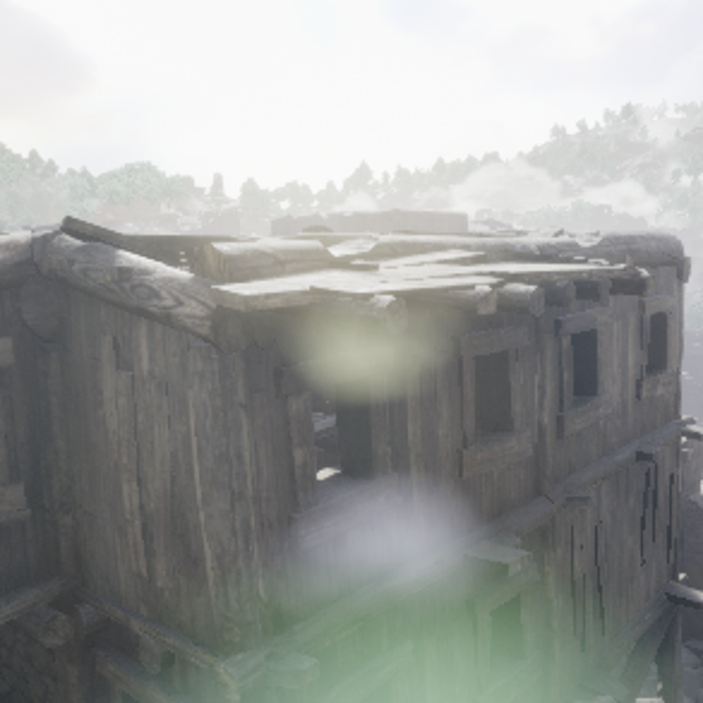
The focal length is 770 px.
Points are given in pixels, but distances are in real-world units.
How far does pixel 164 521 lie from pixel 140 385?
1.08 metres

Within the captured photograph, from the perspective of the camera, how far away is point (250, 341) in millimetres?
5540

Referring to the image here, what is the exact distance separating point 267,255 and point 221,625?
2.74 m

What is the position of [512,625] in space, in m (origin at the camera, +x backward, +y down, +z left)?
(-8.60, 3.21, -1.89)

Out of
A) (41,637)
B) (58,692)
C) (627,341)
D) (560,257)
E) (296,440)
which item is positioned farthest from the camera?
(627,341)

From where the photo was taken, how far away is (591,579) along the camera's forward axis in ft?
32.5

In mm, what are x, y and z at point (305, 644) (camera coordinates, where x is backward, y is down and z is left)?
(-5715, 2270, 344)

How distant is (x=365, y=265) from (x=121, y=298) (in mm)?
1889

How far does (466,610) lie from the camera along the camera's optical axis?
7730mm

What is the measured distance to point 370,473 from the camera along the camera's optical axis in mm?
6563

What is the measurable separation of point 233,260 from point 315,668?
118 inches

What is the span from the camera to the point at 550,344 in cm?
896

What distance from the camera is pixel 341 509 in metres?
6.18

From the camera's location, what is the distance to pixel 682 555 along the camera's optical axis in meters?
18.0

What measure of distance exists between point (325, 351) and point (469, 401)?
2112 mm

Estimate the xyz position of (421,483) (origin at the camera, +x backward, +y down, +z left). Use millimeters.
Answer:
(-7119, 1268, -666)

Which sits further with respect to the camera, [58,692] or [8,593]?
[58,692]

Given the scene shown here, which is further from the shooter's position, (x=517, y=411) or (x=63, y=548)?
(x=517, y=411)

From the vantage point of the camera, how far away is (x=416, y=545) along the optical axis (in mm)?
7055

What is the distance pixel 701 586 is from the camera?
17.7 metres

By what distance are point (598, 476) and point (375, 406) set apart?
451 cm

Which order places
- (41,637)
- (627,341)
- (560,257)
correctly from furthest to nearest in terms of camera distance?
(627,341)
(560,257)
(41,637)

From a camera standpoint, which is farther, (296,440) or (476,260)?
(476,260)
